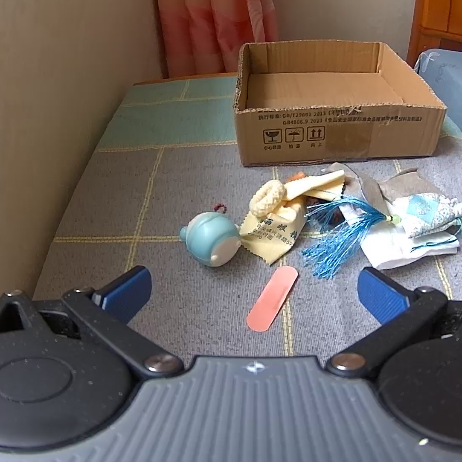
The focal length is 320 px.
### Work out how far the white cloth at (x=387, y=249) is from the cardboard box at (x=290, y=118).
Approximately 16.8 centimeters.

### Work out how far the yellow cloth at (x=269, y=237) is from the round blue-white plush at (x=210, y=237).
Approximately 6.4 centimeters.

### What gripper opening do I need for the round blue-white plush at (x=210, y=237)?
4.4 centimeters or so.

### The yellow cloth at (x=269, y=237) and the round blue-white plush at (x=210, y=237): which is further from the camera?
The yellow cloth, I'd say.

